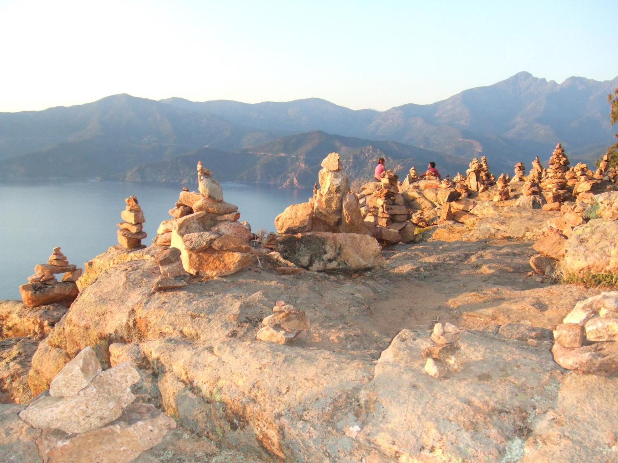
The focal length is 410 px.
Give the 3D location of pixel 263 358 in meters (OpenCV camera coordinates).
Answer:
(-0.55, 1.53, 4.91)

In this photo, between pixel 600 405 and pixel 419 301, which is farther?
pixel 419 301

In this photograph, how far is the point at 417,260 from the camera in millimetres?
11820

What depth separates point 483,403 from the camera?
369cm

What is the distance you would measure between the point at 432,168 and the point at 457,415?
23.4 meters

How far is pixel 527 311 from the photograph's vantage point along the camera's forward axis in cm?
729

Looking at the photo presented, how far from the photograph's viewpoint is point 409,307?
8273mm

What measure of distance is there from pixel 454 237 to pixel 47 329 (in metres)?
15.0

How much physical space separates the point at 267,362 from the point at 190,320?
2.43 metres

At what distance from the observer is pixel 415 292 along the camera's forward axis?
9250 mm

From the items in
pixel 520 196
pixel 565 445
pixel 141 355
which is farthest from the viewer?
pixel 520 196

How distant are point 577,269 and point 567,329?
17.3 ft

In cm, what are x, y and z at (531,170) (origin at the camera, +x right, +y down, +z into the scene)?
(1330, -367, 2430)

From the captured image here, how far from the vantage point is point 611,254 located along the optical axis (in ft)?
27.3

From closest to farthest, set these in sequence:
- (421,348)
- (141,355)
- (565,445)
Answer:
(565,445), (421,348), (141,355)

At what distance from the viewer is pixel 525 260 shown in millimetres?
11039

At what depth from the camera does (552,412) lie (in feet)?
11.7

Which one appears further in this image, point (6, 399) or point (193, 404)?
point (6, 399)

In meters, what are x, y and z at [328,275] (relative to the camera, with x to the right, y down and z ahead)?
(0.48, 1.08, 9.95)

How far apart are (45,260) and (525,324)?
4038cm

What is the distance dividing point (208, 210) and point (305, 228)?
112 inches

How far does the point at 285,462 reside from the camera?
4035 millimetres

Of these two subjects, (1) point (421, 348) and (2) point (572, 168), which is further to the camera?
(2) point (572, 168)
